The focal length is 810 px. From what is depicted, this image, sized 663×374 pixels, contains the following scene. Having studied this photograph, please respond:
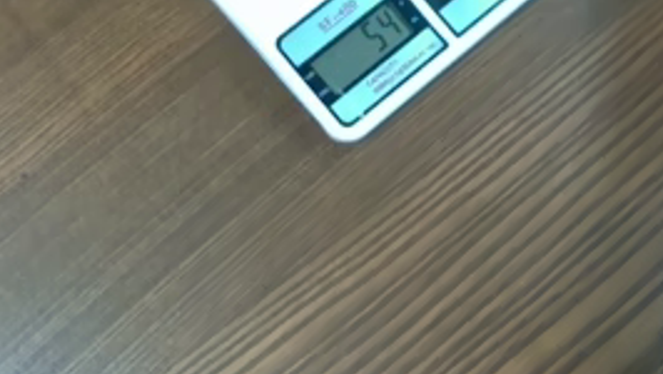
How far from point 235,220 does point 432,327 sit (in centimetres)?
10.8

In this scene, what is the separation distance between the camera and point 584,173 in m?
0.404

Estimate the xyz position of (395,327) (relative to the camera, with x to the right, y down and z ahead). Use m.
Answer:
(0.030, 0.067, 0.387)

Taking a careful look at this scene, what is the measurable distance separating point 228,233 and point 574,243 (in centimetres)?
17.0

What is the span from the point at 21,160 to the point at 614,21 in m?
0.309

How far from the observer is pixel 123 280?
0.387 meters

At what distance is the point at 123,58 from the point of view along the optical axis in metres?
0.407

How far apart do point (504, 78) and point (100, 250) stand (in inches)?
8.57

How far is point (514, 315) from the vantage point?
15.36 inches

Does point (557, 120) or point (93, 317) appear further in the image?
point (557, 120)

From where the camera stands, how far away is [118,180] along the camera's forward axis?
0.396 m

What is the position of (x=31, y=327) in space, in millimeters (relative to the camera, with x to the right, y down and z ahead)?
(-141, 66, 382)

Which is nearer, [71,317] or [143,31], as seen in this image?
[71,317]

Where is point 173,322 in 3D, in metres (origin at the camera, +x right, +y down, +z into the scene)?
(-0.075, 0.064, 0.385)

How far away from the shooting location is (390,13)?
1.295ft

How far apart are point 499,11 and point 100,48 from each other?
7.91 inches

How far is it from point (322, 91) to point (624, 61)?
0.160 meters

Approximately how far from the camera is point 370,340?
0.386m

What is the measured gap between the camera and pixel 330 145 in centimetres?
40.2

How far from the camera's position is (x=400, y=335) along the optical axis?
38.7 cm
